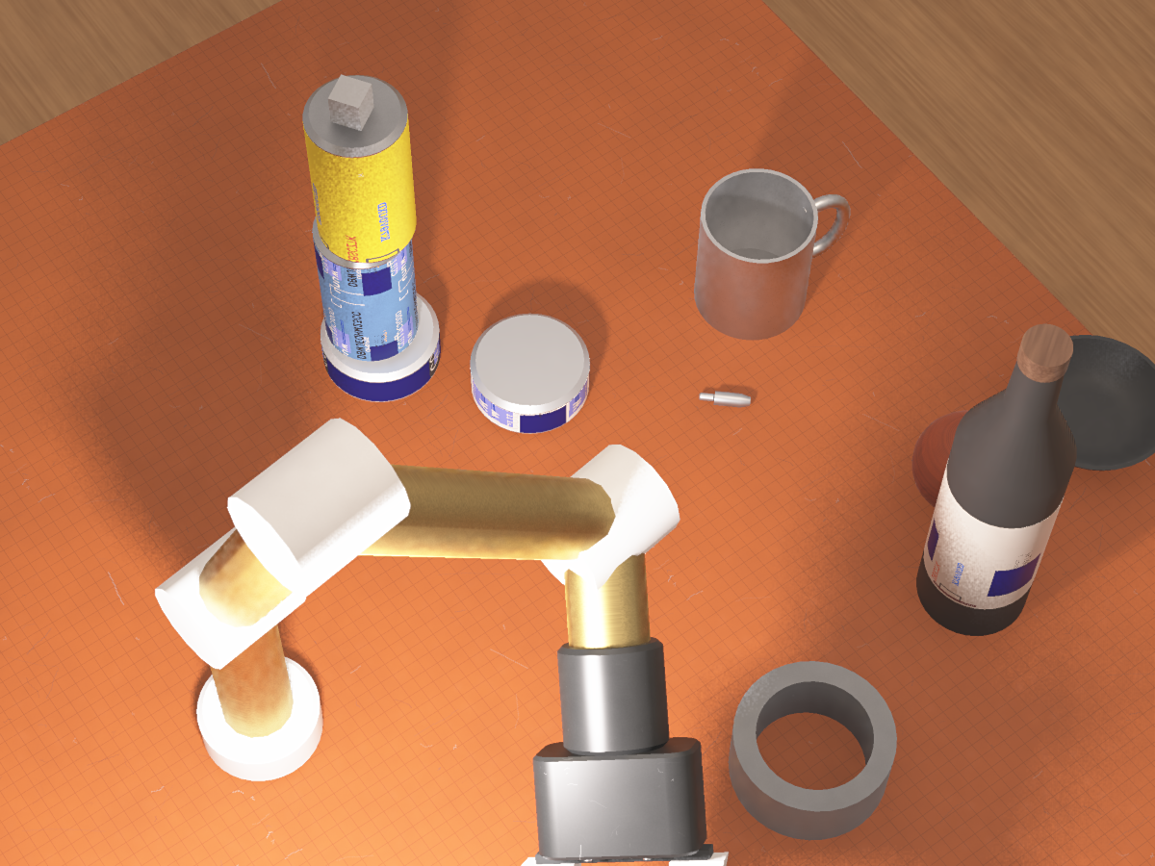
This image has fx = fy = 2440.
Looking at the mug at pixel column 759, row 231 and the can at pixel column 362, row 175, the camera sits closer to the can.
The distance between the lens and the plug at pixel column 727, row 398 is 5.7 feet.
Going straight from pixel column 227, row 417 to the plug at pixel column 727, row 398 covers 1.2 feet.
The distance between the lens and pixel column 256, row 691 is 5.0 feet.
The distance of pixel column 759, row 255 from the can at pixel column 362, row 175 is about 1.3 feet.
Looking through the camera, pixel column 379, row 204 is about 5.1 feet away.
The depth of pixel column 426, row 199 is 6.0 feet.
